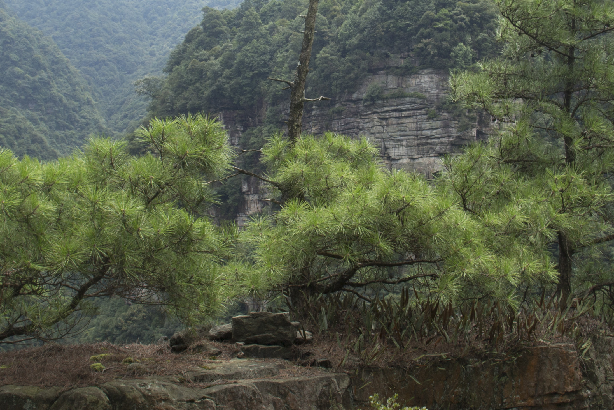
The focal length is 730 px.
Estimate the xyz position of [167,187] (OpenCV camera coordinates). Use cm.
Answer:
(-106, -15, 558)

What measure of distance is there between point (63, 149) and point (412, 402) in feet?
205

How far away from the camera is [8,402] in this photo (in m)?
4.78

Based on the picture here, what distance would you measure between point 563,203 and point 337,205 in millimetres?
2590

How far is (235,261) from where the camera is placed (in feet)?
21.3

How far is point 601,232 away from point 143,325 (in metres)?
21.5

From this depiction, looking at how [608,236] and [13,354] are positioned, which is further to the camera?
[608,236]

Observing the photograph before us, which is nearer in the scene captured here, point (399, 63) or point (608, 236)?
point (608, 236)

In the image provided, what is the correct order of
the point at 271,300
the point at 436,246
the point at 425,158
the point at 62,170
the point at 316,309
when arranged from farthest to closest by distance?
the point at 425,158
the point at 271,300
the point at 316,309
the point at 436,246
the point at 62,170

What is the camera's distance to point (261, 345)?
21.3 ft

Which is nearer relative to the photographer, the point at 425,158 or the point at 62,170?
the point at 62,170

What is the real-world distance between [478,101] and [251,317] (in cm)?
377

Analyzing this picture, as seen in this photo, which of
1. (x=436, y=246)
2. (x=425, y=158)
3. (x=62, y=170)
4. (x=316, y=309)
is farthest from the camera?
(x=425, y=158)

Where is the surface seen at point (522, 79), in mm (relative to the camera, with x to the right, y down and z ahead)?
(2477, -1458, 8389)

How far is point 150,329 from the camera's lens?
26897mm

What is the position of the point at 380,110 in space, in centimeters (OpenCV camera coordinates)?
(400, -526, 4004)

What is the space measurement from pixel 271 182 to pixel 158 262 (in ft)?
6.36

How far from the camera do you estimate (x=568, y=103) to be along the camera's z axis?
28.4 ft

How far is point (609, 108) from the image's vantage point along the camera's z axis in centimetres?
862

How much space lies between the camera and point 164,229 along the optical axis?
198 inches

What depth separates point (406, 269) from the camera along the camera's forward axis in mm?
8592

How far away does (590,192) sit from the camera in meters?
7.09

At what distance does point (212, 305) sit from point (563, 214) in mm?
3368
